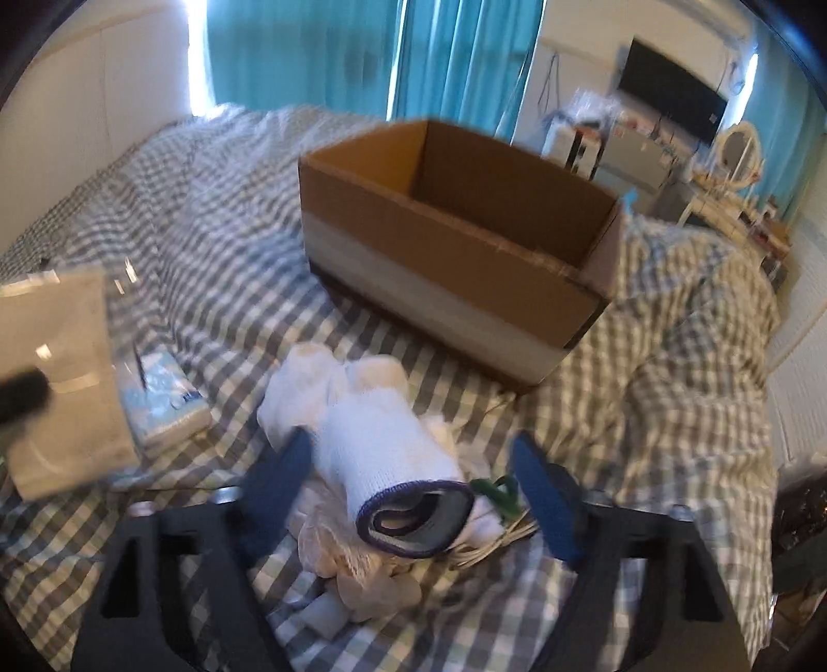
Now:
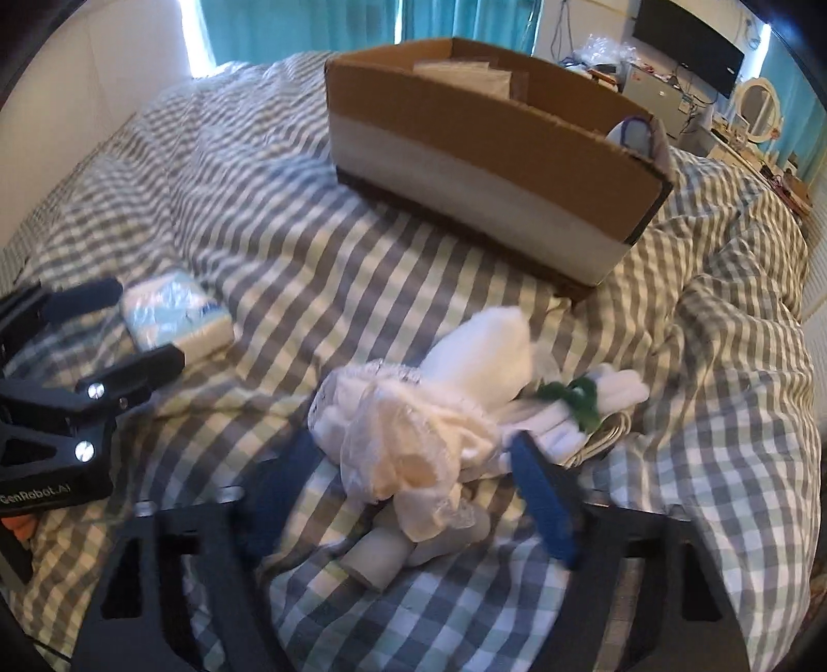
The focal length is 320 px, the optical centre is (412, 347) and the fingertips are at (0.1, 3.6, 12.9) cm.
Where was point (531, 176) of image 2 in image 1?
[475, 292]
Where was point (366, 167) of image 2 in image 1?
[332, 265]
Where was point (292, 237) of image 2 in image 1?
[266, 331]
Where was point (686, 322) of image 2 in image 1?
[631, 408]
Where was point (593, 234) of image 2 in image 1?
[532, 343]
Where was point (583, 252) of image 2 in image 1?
[525, 357]
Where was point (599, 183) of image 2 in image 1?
[537, 301]
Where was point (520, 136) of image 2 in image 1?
[465, 258]
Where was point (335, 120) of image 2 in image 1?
[306, 216]
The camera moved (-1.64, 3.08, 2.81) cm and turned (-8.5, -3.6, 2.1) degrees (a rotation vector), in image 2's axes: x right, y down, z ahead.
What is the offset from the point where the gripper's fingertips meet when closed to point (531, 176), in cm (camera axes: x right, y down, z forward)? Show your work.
In image 1: (475, 292)
Lens distortion: too large to triangulate
Depth by eye ≈ 13.9 cm
Right of the camera ≈ 6.1 cm
Down from the camera ≈ -8.8 cm
From the fingertips = (right, down, depth) - fingertips = (6.1, -8.8, 13.9) - (0.1, 3.6, 12.9) = (6.0, -12.4, 1.0) cm
Between the fingers? no
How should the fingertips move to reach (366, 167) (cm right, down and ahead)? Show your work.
In image 1: (332, 265)
Lens distortion: too large to triangulate
Depth by eye ≈ 19.5 cm
Right of the camera ≈ -3.2 cm
Down from the camera ≈ -12.5 cm
From the fingertips = (right, down, depth) - fingertips = (-3.2, -12.5, 19.5) - (0.1, 3.6, 12.9) = (-3.3, -16.1, 6.6) cm
Between the fingers? no
